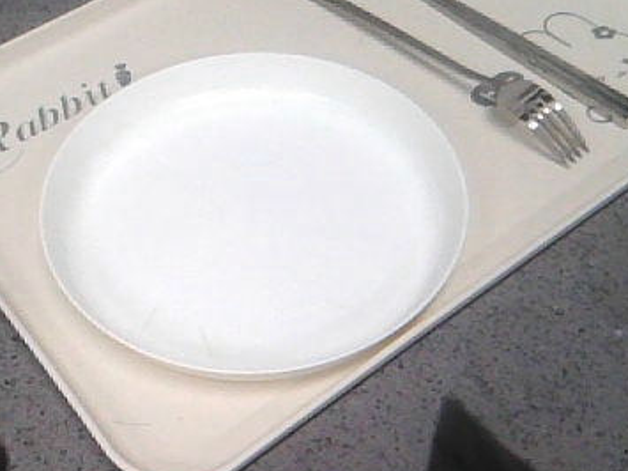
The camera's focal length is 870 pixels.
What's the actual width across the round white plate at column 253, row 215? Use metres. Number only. 0.182
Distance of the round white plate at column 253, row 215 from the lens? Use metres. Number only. 0.390
